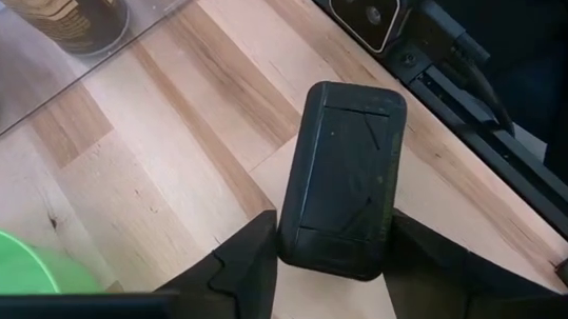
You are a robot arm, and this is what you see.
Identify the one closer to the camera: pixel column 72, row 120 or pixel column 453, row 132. Pixel column 453, row 132
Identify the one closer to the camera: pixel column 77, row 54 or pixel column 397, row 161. Pixel column 397, row 161
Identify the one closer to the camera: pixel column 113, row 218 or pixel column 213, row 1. Pixel column 113, row 218
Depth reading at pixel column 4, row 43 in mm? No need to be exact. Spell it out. Two hundred twenty-nine millimetres
